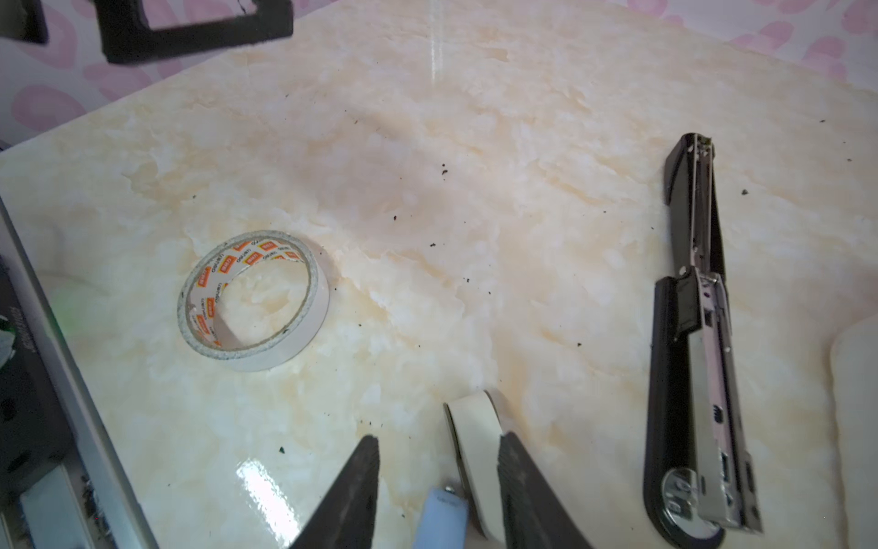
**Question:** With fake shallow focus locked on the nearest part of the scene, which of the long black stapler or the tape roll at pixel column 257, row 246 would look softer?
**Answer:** The tape roll

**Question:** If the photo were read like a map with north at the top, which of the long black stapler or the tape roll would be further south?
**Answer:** The long black stapler

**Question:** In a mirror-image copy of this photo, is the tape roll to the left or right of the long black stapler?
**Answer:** Right

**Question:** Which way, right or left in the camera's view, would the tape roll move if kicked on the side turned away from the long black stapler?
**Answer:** Right

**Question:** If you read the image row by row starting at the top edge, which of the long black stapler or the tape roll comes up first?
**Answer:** The tape roll

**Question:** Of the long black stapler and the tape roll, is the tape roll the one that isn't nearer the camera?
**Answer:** Yes

